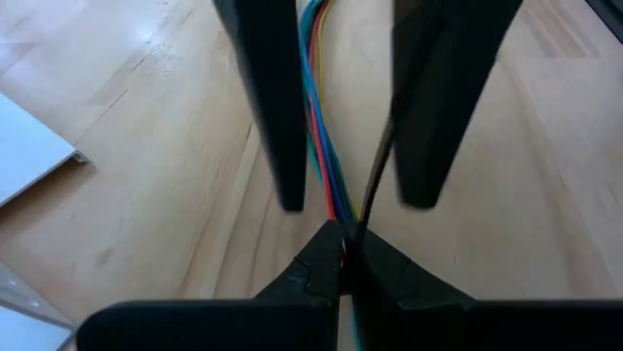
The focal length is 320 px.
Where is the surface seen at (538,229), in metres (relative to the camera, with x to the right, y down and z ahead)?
(0.086, 0.020, 0.120)

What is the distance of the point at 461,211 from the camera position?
12.7 centimetres

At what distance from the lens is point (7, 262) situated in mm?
127

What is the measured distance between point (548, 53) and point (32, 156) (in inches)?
10.97

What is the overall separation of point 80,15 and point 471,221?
318mm

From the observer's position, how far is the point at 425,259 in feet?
0.384

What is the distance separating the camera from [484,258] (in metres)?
0.116

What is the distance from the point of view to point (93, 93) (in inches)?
7.44

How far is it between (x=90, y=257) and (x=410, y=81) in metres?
0.136

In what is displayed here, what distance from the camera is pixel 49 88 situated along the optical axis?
0.195 m

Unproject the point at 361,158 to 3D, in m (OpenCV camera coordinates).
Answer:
(0.022, -0.009, 0.145)

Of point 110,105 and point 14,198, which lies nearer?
point 14,198

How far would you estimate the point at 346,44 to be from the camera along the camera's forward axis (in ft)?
0.652

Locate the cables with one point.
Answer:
(320, 108)

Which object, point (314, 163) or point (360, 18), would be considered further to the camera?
point (360, 18)

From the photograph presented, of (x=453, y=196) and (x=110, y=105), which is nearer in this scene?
(x=453, y=196)

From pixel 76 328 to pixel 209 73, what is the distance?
0.144 metres

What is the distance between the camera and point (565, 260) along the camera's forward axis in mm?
113
